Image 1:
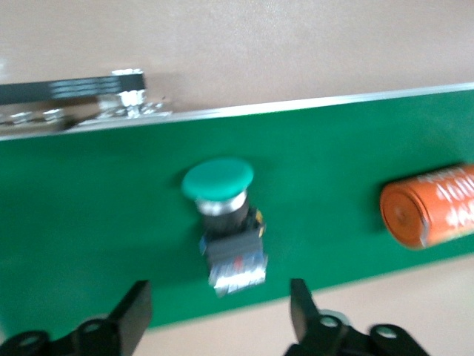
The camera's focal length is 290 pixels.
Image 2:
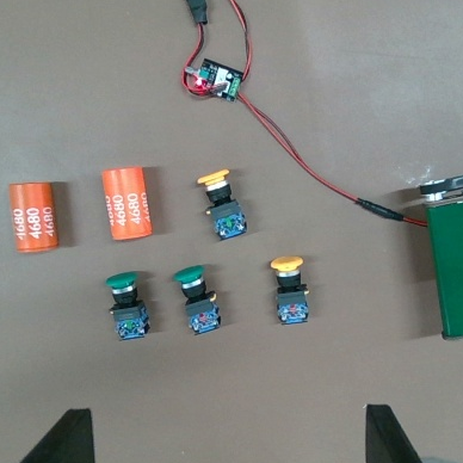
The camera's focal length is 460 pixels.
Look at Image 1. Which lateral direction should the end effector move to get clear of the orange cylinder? left
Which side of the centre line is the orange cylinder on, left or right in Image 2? left
